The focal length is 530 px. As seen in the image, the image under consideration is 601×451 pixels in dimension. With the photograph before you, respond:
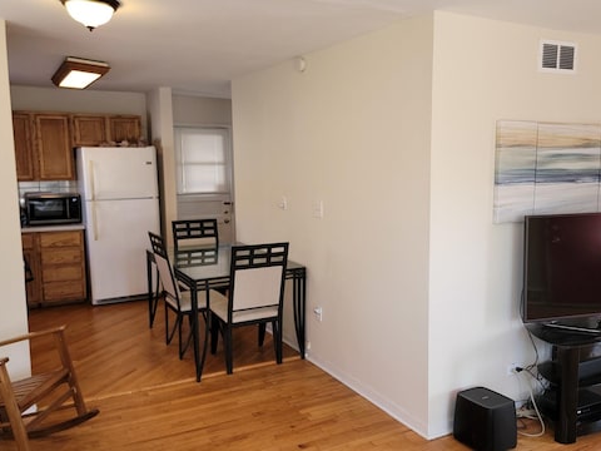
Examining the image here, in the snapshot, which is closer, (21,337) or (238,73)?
(21,337)

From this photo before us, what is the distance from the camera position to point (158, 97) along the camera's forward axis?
593cm

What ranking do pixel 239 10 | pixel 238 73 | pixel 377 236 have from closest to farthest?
pixel 239 10, pixel 377 236, pixel 238 73

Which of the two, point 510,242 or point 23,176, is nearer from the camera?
point 510,242

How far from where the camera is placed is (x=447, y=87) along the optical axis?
279 cm

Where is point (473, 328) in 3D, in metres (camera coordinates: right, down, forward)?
(1.01, 0.60, 3.06)

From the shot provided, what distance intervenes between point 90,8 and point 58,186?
13.3ft

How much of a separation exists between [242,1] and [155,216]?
3.77 m

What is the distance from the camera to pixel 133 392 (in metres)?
3.60

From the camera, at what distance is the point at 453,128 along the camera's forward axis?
9.32 ft

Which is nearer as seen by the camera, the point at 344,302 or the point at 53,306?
the point at 344,302

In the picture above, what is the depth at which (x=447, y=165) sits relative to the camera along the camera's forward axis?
9.35 feet

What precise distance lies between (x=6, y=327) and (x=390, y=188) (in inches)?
95.2

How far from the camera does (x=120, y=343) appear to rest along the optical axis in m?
4.55

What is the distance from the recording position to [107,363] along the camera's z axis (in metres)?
4.11

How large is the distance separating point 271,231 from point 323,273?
3.09 feet

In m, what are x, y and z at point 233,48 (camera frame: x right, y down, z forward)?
(-0.47, -1.25, 3.72)

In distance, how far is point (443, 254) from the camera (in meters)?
2.90

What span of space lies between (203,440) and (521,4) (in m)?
2.84

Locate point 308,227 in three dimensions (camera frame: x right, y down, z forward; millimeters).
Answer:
(64, 15, 4062)

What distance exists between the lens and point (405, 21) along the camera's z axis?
2912 millimetres

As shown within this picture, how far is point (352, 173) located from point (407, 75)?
0.78 meters

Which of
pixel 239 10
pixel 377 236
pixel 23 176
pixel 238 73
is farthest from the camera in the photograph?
pixel 23 176
